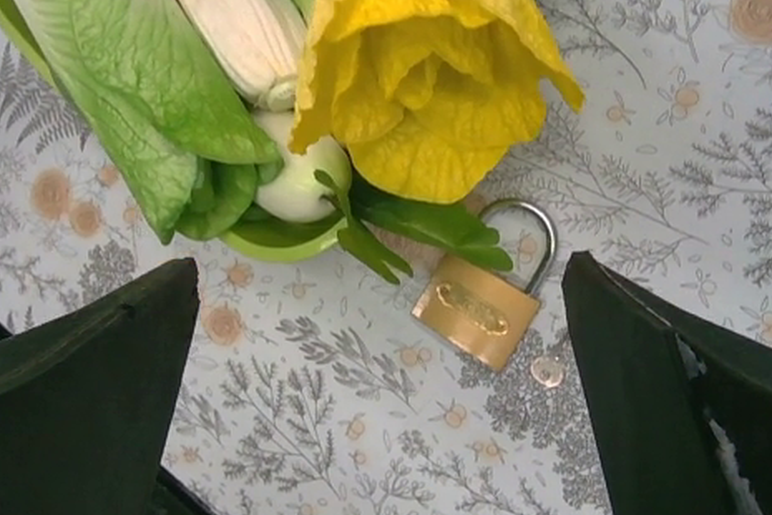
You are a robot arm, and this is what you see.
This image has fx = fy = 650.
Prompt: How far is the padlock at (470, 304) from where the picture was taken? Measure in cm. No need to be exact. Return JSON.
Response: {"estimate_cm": 40}

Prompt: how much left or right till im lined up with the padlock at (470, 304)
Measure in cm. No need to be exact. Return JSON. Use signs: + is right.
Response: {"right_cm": 5}

